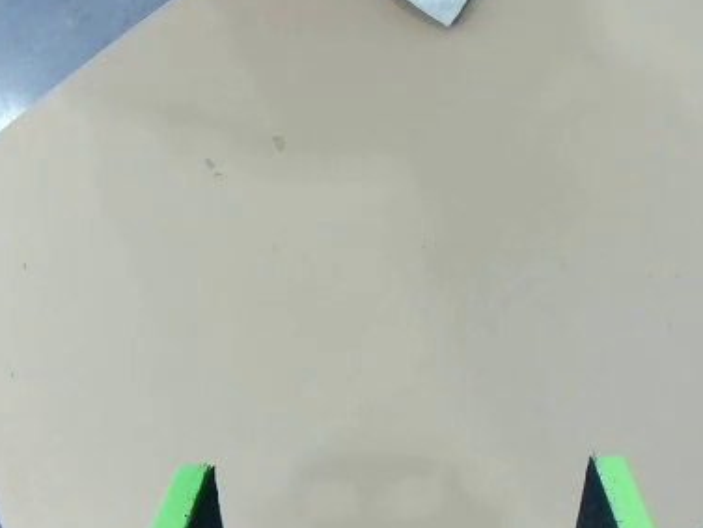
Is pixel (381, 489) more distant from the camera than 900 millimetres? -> no
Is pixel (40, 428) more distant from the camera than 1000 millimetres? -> no
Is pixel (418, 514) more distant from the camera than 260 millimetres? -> yes
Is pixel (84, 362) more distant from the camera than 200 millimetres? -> yes
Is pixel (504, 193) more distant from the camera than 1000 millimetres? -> no
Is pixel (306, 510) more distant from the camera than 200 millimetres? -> yes
